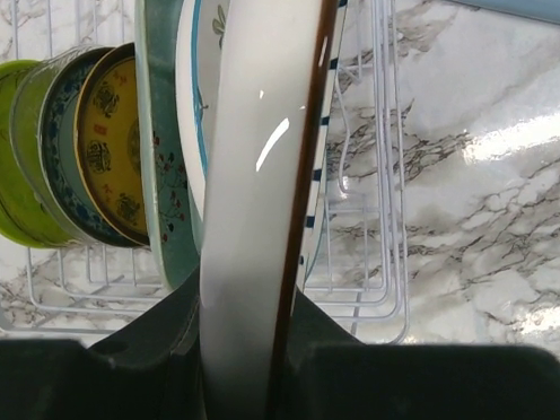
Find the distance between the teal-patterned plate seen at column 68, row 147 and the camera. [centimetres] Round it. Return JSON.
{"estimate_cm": 29}
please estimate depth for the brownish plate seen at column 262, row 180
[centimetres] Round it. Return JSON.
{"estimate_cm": 7}
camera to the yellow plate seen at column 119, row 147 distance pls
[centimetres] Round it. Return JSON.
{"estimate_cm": 31}
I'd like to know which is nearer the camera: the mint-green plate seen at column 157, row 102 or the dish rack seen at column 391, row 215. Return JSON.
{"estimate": "mint-green plate"}
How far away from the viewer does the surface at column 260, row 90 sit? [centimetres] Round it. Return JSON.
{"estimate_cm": 7}
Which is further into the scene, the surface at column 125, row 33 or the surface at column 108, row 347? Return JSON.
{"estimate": "surface at column 125, row 33"}
